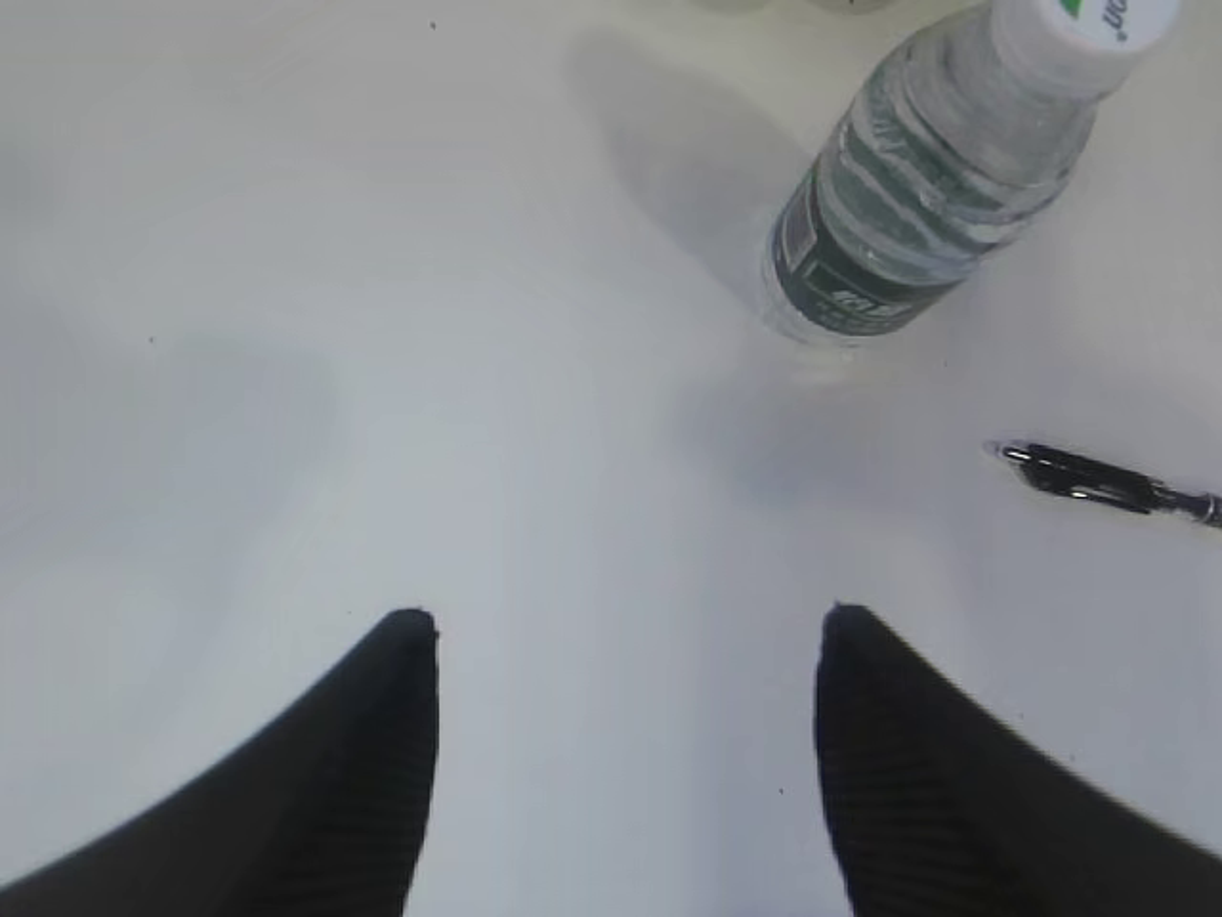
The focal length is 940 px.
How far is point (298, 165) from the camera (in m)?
0.340
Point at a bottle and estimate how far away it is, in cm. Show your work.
Position in the image: (965, 132)
Endpoints: (864, 88), (1044, 207)
Size in pixels = sqrt((1044 - 864)**2 + (207 - 88)**2) = 216 px
Physical size ~ 5.4 cm
Distance = focal length * physical size / size in pixels = 940 * 5.4 / 216 = 23.5 cm
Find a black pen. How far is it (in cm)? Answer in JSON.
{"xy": [1058, 472], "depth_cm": 34.0}
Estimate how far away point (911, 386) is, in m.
0.346
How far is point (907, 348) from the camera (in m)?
0.348
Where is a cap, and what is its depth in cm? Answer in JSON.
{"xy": [1075, 48], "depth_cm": 18.1}
